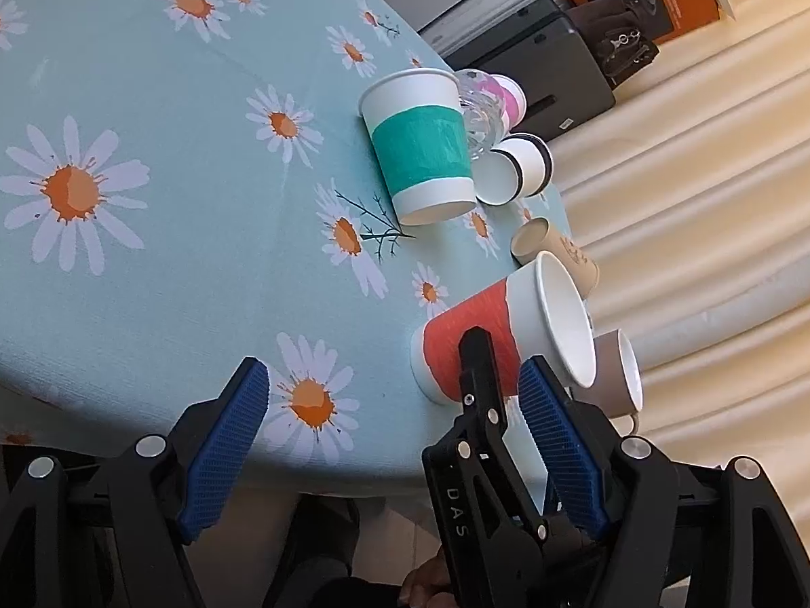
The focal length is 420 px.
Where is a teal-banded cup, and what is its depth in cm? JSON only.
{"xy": [411, 110], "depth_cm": 25.8}
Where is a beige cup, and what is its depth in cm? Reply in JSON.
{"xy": [538, 235], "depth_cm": 41.5}
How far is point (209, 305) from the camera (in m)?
0.157
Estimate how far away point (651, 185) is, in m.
1.084
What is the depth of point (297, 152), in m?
0.235
